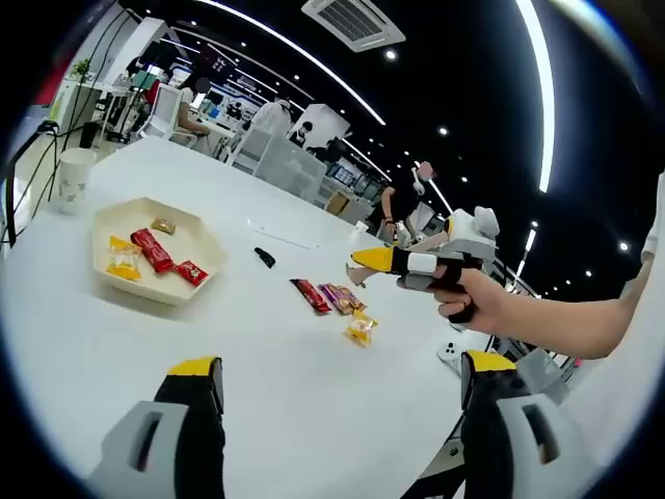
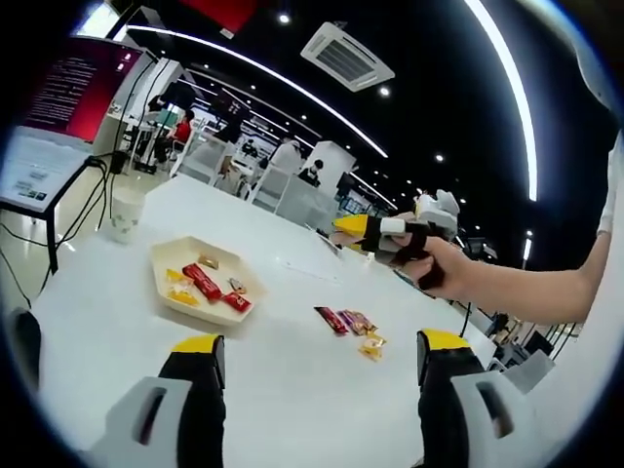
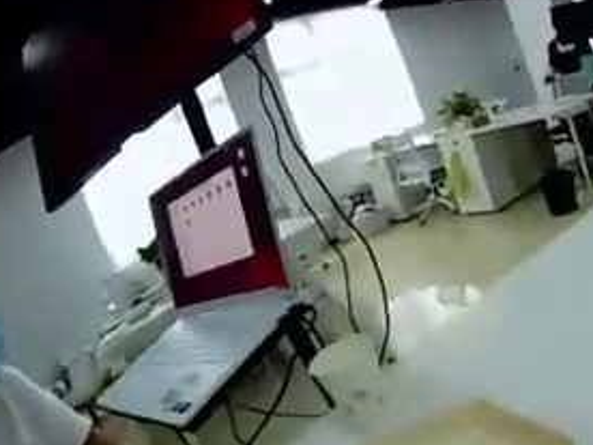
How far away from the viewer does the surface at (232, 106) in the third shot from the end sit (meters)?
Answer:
about 4.48 m
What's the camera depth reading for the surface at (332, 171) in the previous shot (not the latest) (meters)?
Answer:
about 5.53 m
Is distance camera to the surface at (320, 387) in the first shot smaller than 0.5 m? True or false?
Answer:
true
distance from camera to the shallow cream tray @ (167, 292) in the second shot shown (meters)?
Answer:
about 0.22 m
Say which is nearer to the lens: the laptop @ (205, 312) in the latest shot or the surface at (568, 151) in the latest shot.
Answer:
the laptop @ (205, 312) in the latest shot
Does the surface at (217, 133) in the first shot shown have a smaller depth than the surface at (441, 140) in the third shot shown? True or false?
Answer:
true
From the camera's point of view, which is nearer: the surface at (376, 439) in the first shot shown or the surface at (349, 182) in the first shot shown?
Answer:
the surface at (376, 439) in the first shot shown
